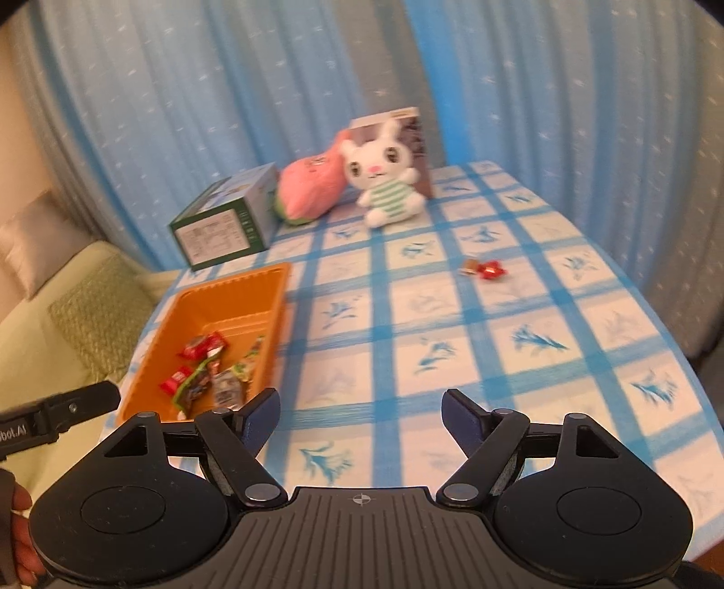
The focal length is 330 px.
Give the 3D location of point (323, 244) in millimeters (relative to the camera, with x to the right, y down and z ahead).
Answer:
(-70, -130, 631)

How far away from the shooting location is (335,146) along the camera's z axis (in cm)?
63.4

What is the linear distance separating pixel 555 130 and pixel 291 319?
0.76m

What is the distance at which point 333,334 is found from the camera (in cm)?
44.5

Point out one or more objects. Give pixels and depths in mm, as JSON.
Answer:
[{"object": "tray", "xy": [277, 308], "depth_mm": 413}, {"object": "lone candy", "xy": [486, 270], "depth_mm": 432}]

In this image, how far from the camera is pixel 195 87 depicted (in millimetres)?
743

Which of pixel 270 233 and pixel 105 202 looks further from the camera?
pixel 105 202

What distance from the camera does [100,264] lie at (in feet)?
3.63

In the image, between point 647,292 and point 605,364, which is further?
point 647,292

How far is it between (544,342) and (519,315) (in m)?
0.05

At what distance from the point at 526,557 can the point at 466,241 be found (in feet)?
1.71

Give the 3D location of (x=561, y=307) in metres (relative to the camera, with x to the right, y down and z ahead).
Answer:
(0.249, -0.008, 0.369)

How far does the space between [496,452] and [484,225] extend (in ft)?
1.75

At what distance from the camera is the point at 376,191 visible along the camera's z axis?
585 millimetres

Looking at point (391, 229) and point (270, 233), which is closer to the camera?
point (391, 229)

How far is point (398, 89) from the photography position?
665 millimetres

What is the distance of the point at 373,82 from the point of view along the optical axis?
2.167ft

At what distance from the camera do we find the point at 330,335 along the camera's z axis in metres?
0.45
